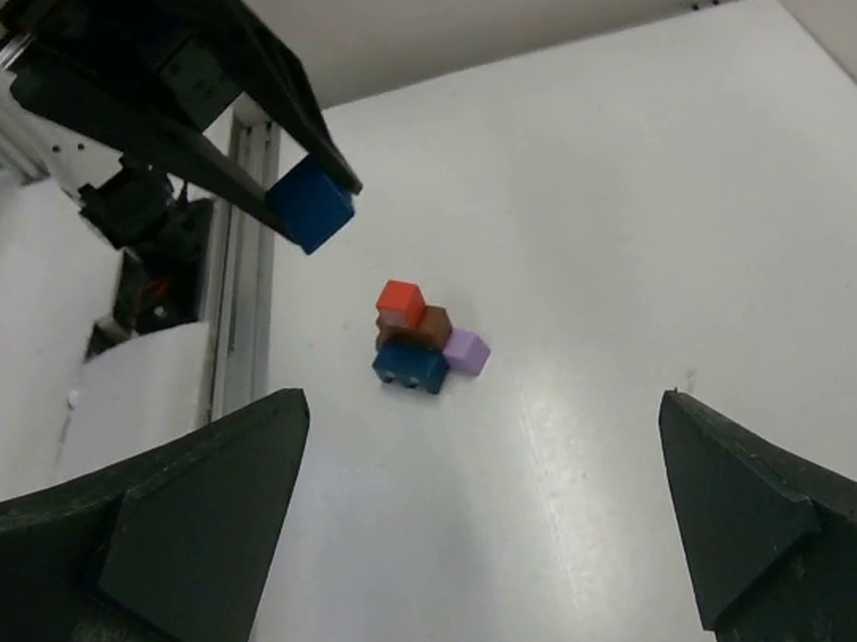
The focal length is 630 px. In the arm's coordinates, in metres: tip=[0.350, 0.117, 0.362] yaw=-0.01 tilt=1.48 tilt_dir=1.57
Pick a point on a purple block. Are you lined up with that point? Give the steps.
Purple block: pixel (467, 351)
Where the gripper would land if it went straight down: (566, 635)
Gap right in the picture ≈ -0.076 m
Gap up in the picture ≈ 0.232 m
Picture right, in the arm's axes = (cos(yaw), sin(yaw)) = (cos(-0.01), sin(-0.01)) = (1.000, -0.010)
Picture up, in the arm's axes = (-sin(yaw), cos(yaw)) = (0.010, 1.000)
Move = gap right × picture right + gap up × picture up = -0.076 × (1.000, -0.010) + 0.232 × (0.010, 1.000) = (-0.074, 0.233) m
Goal = tip + move = (0.350, 0.117) + (-0.074, 0.233) = (0.276, 0.350) m
Length of the move = √((-0.074)² + 0.233²) = 0.244 m
Lined up (within 0.02 m)? 0.244 ≥ 0.02, so no
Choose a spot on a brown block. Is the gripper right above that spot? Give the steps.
Brown block: pixel (432, 332)
Where the gripper would land if it went straight down: (566, 635)
Gap right in the picture ≈ -0.101 m
Gap up in the picture ≈ 0.236 m
Picture right, in the arm's axes = (cos(yaw), sin(yaw)) = (cos(-0.01), sin(-0.01)) = (1.000, -0.010)
Picture up, in the arm's axes = (-sin(yaw), cos(yaw)) = (0.010, 1.000)
Move = gap right × picture right + gap up × picture up = -0.101 × (1.000, -0.010) + 0.236 × (0.010, 1.000) = (-0.099, 0.237) m
Goal = tip + move = (0.350, 0.117) + (-0.099, 0.237) = (0.251, 0.354) m
Length of the move = √((-0.099)² + 0.237²) = 0.257 m
Lined up (within 0.02 m)? 0.257 ≥ 0.02, so no
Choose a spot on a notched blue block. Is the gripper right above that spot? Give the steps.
Notched blue block: pixel (308, 200)
Where the gripper would land if it went straight down: (566, 635)
Gap right in the picture ≈ -0.090 m
Gap up in the picture ≈ 0.134 m
Picture right, in the arm's axes = (cos(yaw), sin(yaw)) = (cos(-0.01), sin(-0.01)) = (1.000, -0.010)
Picture up, in the arm's axes = (-sin(yaw), cos(yaw)) = (0.010, 1.000)
Move = gap right × picture right + gap up × picture up = -0.090 × (1.000, -0.010) + 0.134 × (0.010, 1.000) = (-0.089, 0.135) m
Goal = tip + move = (0.350, 0.117) + (-0.089, 0.135) = (0.261, 0.252) m
Length of the move = √((-0.089)² + 0.135²) = 0.162 m
Lined up (within 0.02 m)? 0.162 ≥ 0.02, so no
